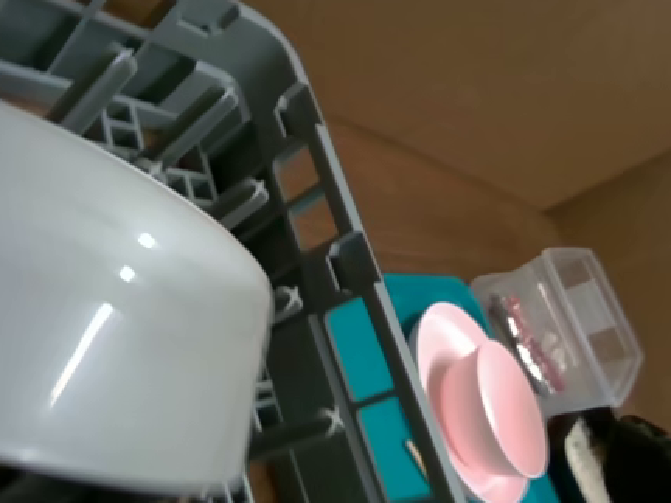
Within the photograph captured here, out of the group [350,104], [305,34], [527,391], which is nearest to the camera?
[305,34]

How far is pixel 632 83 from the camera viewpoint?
2.113ft

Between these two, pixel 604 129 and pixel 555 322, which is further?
pixel 604 129

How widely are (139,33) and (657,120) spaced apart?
839mm

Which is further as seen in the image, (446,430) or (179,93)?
(446,430)

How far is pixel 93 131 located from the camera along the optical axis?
0.282 m

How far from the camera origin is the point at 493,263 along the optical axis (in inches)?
27.87

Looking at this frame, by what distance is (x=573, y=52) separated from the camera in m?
0.535

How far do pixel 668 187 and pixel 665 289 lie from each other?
0.224 m

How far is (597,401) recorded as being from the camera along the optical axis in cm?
50.7

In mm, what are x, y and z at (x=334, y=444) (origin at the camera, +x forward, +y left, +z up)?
(259, 0, -100)

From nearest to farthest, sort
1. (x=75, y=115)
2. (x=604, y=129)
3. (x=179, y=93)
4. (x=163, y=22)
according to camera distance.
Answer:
(x=75, y=115), (x=163, y=22), (x=179, y=93), (x=604, y=129)

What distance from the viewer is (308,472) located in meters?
0.267

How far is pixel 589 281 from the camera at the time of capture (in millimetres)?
779

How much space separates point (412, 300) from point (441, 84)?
233 mm

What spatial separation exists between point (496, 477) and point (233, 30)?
409mm

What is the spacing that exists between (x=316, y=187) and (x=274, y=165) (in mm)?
36

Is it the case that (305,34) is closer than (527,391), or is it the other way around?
(305,34)

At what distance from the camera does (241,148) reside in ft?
1.040

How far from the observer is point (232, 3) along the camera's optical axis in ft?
0.884

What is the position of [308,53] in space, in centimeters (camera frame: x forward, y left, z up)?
(43.4, 2.2, 16.8)

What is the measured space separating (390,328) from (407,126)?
40.1 cm

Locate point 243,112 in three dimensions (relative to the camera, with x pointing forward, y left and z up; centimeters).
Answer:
(31.1, 5.5, 8.4)
